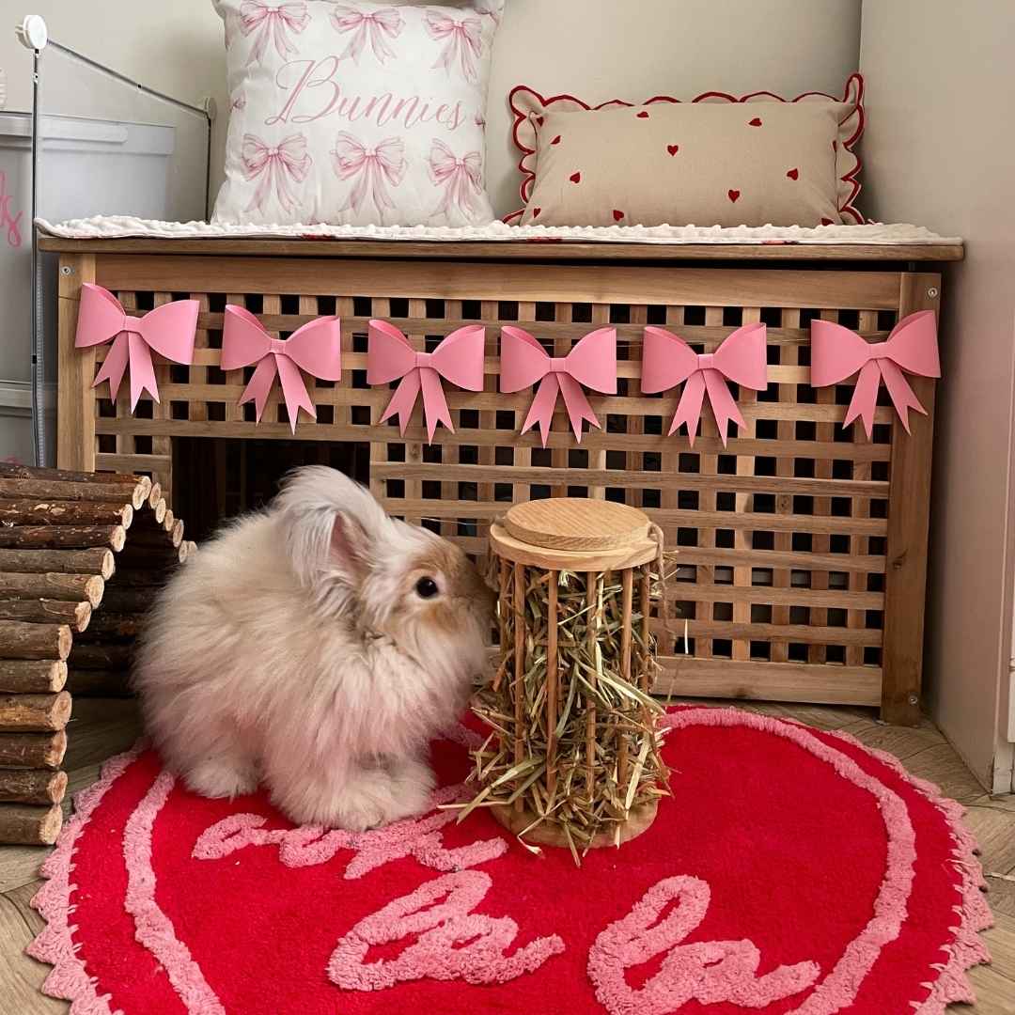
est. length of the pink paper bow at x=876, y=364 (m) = 0.13
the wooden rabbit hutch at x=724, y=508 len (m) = 0.95
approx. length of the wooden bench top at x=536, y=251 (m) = 0.97
